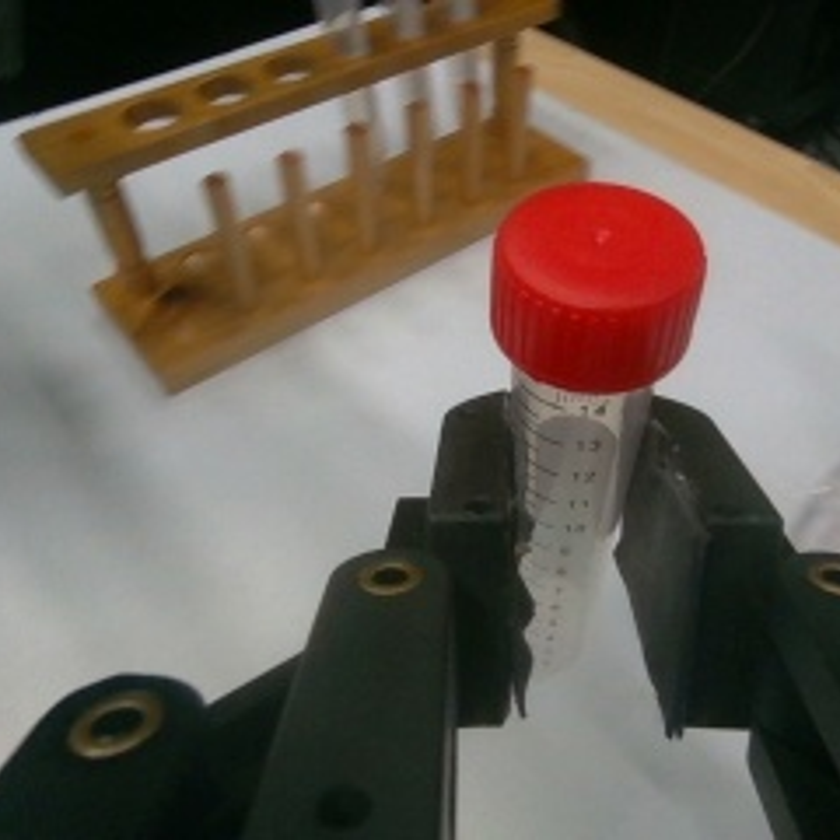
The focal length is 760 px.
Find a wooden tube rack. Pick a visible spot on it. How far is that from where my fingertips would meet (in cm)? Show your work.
Where the fingertips would meet: at (555, 463), depth ≈ 11.2 cm
Wooden tube rack: at (204, 302), depth ≈ 31.6 cm
Forward = object depth - fingertip depth = 31.6 - 11.2 = 20.4 cm
Right of the fingertips ≈ -13.0 cm
Down from the fingertips ≈ -5.5 cm
Total distance = √(forward² + right² + down²) = √(20.4² + (-13.0)² + (-5.5)²) = 24.8 cm
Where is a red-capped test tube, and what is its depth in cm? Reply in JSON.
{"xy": [596, 253], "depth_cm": 6.0}
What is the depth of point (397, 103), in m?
0.46
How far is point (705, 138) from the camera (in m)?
0.48
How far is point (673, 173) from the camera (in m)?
0.42
